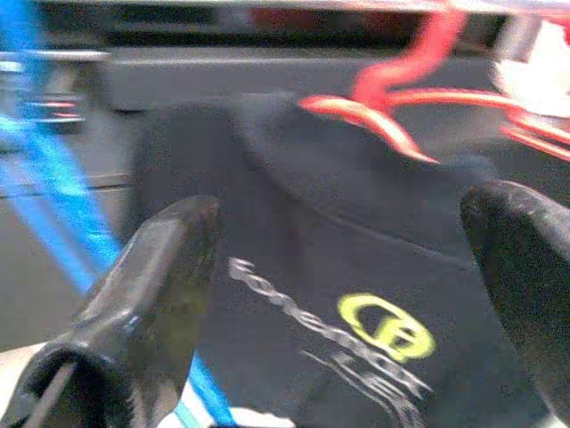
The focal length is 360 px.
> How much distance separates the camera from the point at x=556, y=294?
6.8 cm
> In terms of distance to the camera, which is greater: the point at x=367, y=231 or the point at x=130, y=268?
The point at x=367, y=231
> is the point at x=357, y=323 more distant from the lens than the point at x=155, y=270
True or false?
True
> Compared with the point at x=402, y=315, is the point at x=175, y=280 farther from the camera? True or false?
False
